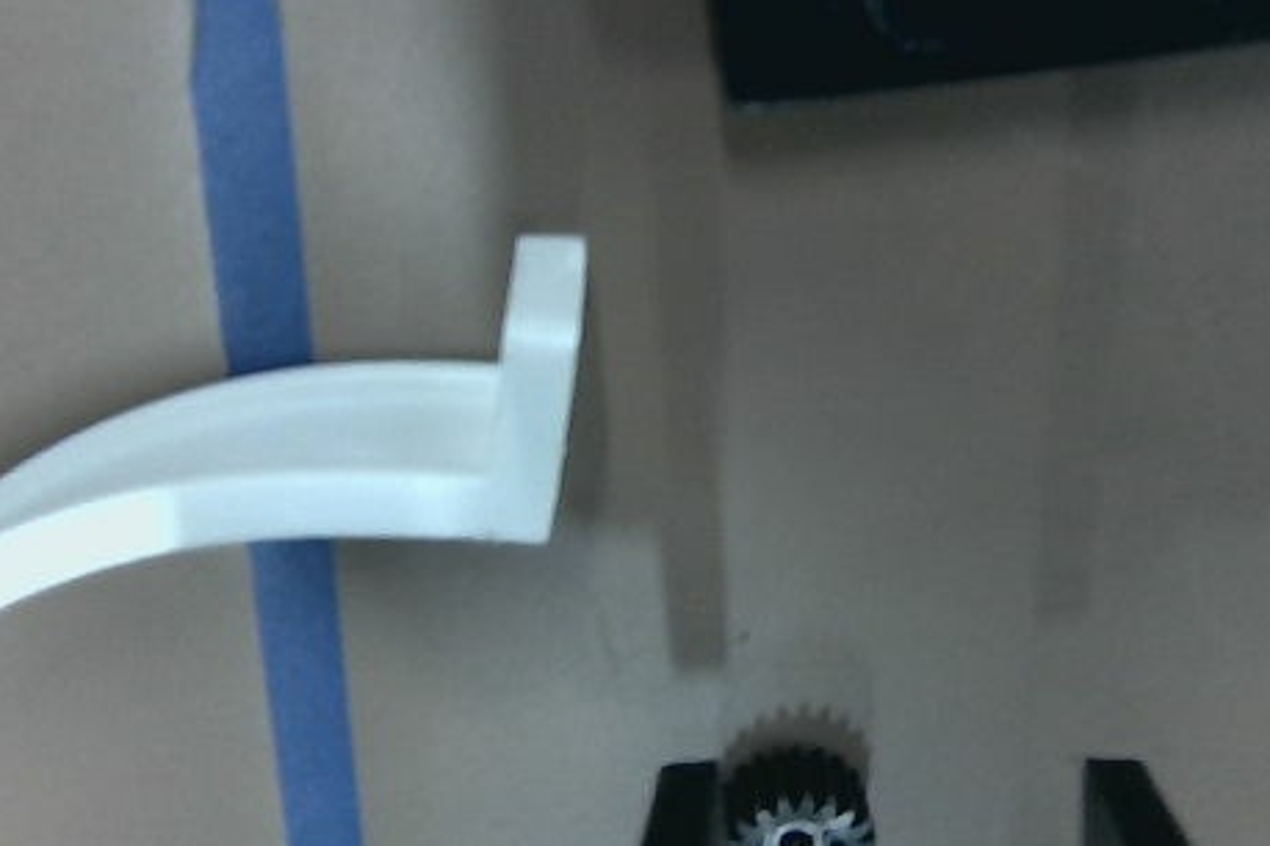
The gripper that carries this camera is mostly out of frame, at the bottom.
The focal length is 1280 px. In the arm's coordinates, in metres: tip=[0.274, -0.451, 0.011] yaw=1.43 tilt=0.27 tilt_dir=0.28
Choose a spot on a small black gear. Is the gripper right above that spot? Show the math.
Small black gear: pixel (798, 800)
Spot straight below the gripper: (873, 732)
Gap right in the image ≈ -0.011 m
Gap up in the image ≈ -0.005 m
Image right, in the arm's axes = (cos(yaw), sin(yaw)) = (cos(1.43), sin(1.43)) = (0.140, 0.990)
Image up, in the arm's axes = (-sin(yaw), cos(yaw)) = (-0.990, 0.140)
Move = gap right · image right + gap up · image up = -0.011 · (0.140, 0.990) + (-0.005) · (-0.990, 0.140) = (0.003, -0.012) m
New position = tip + move = (0.274, -0.451) + (0.003, -0.012) = (0.277, -0.463) m
Length of the move = √(0.003² + (-0.012)²) = 0.012 m
Lined up (within 0.02 m)? 0.012 < 0.02, so yes
